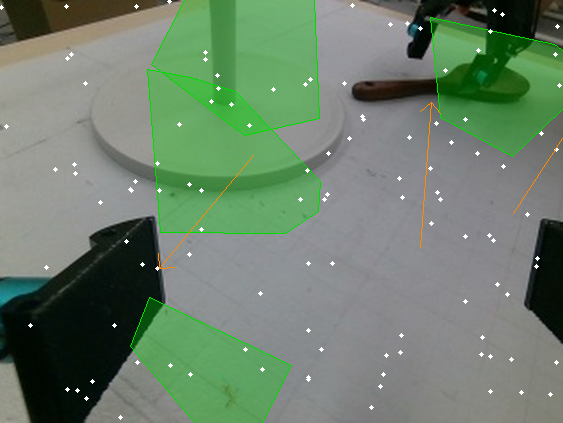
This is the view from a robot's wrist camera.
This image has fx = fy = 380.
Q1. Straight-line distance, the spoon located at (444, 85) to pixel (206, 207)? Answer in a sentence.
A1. The distance is about 11.9 in.

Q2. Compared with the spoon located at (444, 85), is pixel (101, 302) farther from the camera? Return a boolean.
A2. False

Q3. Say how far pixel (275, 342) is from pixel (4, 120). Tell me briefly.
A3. Around 10.9 in.

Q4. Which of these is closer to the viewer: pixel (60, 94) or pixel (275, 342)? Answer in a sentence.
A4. Pixel (275, 342) is closer to the camera.

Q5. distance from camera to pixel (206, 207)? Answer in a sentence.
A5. It's 9.9 in away.

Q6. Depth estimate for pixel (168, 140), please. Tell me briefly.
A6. Roughly 11.2 in.

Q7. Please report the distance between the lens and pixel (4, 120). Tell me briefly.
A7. Looks like 12.0 in.

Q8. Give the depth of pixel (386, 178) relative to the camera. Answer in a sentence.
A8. The camera is 11.5 in from pixel (386, 178).

